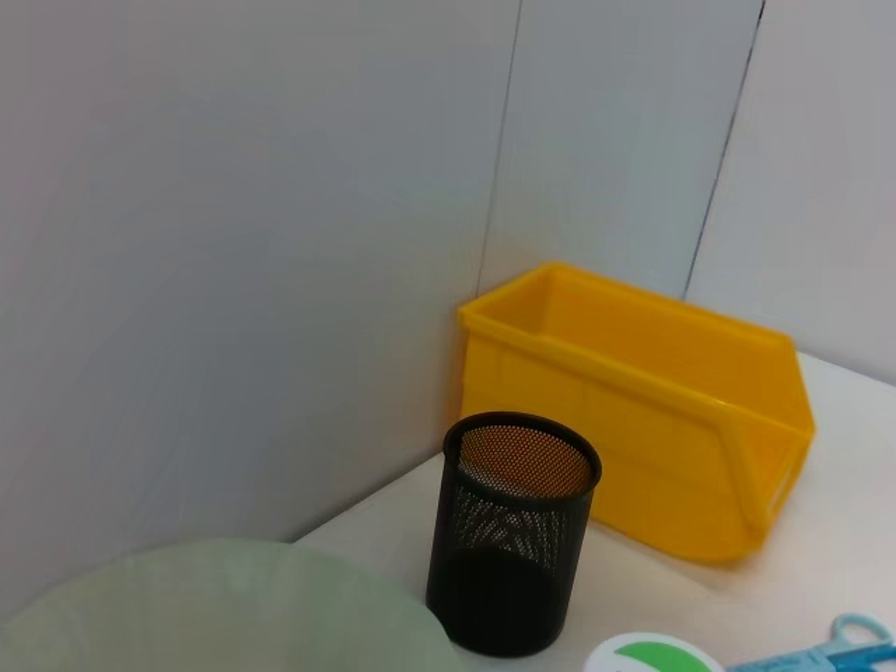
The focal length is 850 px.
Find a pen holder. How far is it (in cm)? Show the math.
Position in the image: (510, 548)
Edge pixels: (437, 517), (579, 553)
Span in pixels = sqrt((579 - 437)**2 + (553 - 517)**2) = 146 px
Real span ~ 7.5 cm
Distance from the camera = focal length * real span / span in pixels = 850 * 7.5 / 146 = 43.7 cm
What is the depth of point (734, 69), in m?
0.82
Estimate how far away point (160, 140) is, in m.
0.35
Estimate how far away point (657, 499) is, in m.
0.54
